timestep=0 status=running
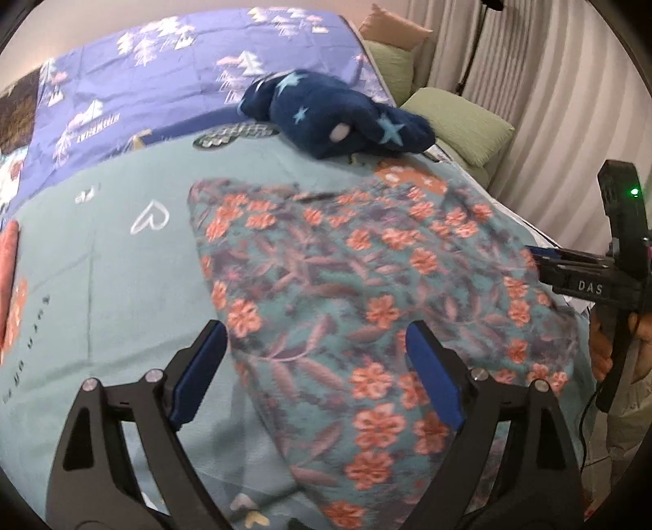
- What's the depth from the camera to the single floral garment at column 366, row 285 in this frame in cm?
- 14.7 centimeters
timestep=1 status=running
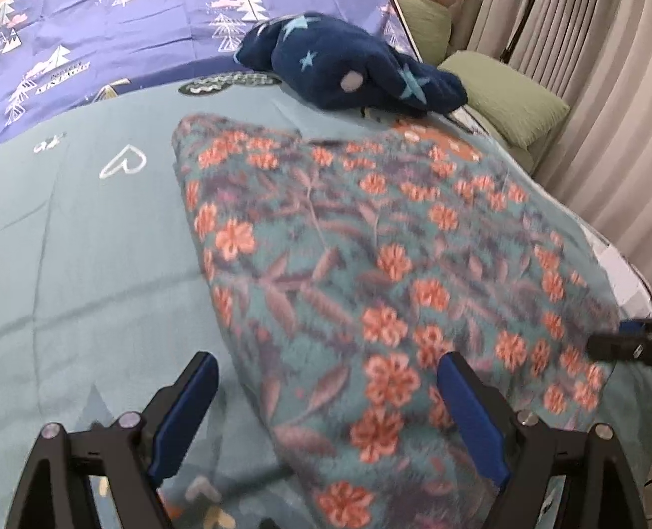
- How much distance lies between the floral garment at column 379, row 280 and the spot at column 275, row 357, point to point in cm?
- 5.6 centimeters
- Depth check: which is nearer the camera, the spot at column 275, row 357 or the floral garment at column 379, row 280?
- the spot at column 275, row 357
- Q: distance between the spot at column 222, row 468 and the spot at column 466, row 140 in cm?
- 45.2 centimeters
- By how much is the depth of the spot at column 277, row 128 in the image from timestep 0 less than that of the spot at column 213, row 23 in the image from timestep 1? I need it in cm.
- 18.4 centimeters
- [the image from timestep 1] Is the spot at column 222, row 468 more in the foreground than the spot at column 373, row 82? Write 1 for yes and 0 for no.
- 1
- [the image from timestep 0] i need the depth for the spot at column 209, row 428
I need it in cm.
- 9.9 centimeters
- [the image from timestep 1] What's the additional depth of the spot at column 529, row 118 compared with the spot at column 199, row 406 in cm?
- 67.7 centimeters
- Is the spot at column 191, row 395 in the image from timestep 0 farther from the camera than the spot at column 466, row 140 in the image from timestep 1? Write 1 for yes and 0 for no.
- 0
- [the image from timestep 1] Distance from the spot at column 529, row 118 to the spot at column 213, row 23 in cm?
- 99.6 centimeters
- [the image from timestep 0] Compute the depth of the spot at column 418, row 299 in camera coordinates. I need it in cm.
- 14.4 centimeters
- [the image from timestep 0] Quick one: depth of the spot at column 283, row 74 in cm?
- 35.2 centimeters
